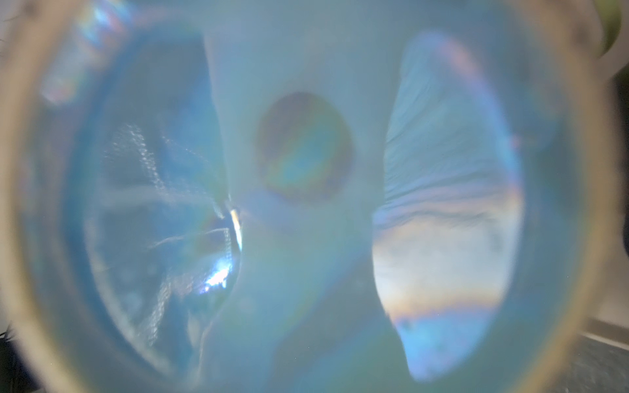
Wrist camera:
**Where along the depth axis is point column 275, row 380, counting from the camera? [metres] Leave out the unit.**
0.058

**Length of the straight line joining point column 292, row 373 and point column 275, row 380? [metres] Leave out the unit.**
0.005

**What's the distance to point column 292, row 373 from the camera position? [metres] Leave out the unit.**
0.061

